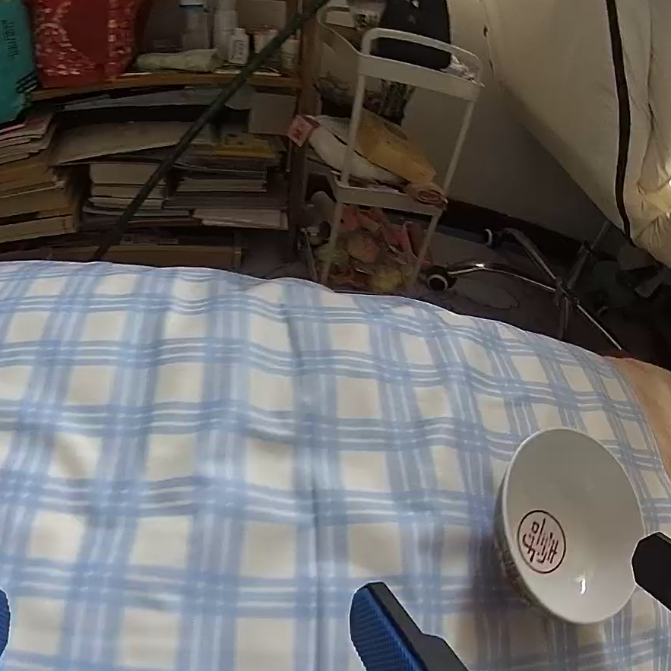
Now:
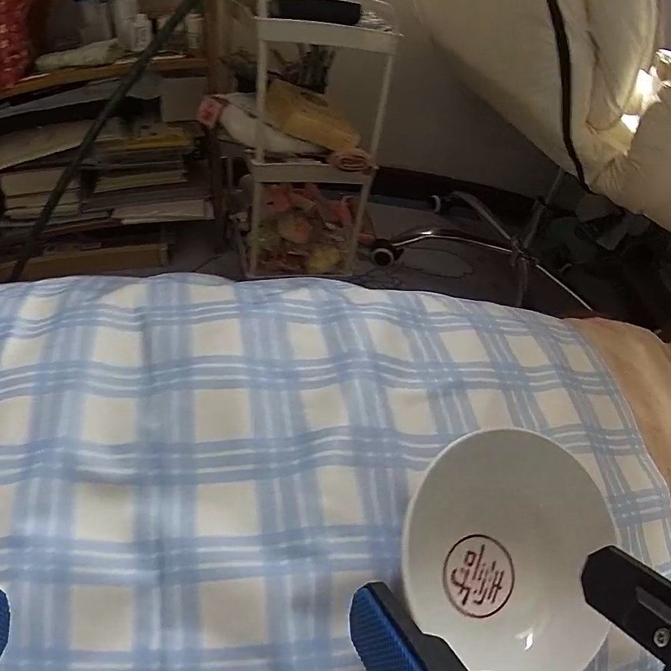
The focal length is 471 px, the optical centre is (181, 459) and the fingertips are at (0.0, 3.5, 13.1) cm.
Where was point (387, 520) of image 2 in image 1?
[477, 492]
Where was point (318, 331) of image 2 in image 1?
[424, 343]
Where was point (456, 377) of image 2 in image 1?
[524, 392]
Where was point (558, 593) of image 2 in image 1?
[596, 561]
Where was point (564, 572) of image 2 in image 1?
[603, 546]
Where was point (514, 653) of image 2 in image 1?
[570, 597]
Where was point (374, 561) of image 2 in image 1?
[471, 520]
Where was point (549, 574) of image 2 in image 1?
[591, 546]
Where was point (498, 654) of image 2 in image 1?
[556, 600]
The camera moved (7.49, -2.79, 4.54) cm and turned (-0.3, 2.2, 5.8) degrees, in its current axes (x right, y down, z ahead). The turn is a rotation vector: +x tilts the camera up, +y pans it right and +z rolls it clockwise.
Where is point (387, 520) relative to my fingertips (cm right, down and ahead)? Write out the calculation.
Match in image 1: (477, 492)
Lens distortion: too large to triangulate
Estimated depth ~ 20.4 cm
Right of the camera ~ 9.6 cm
Down from the camera ~ 2.9 cm
Offset = (right, down, depth) - fingertips = (9.6, 2.9, 20.4) - (0.0, 3.5, 13.1) = (9.6, -0.6, 7.3) cm
Between the fingers? no
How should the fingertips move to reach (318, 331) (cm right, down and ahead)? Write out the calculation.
Match in image 1: (424, 343)
Lens distortion: too large to triangulate
Estimated depth ~ 26.3 cm
Right of the camera ~ 8.1 cm
Down from the camera ~ -7.6 cm
Offset = (right, down, depth) - fingertips = (8.1, -7.6, 26.3) - (0.0, 3.5, 13.1) = (8.1, -11.1, 13.2) cm
Between the fingers? no
